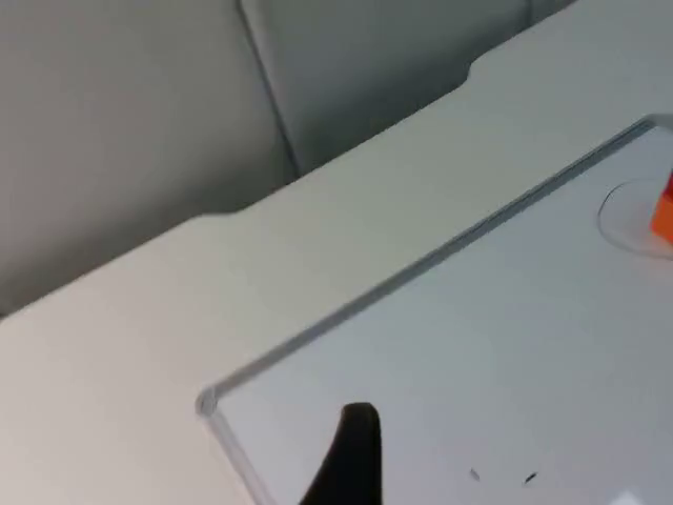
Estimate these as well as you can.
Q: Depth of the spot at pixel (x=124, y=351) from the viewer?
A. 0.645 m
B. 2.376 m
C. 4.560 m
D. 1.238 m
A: A
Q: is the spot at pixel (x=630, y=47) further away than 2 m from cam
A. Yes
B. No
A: B
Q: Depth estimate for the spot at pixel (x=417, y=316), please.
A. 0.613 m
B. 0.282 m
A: A
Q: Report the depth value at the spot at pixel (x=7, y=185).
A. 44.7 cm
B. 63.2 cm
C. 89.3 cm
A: B
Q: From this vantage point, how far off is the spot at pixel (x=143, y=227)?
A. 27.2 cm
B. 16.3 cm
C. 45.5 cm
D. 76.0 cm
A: D
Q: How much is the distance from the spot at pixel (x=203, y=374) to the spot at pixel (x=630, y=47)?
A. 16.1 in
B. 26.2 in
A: B
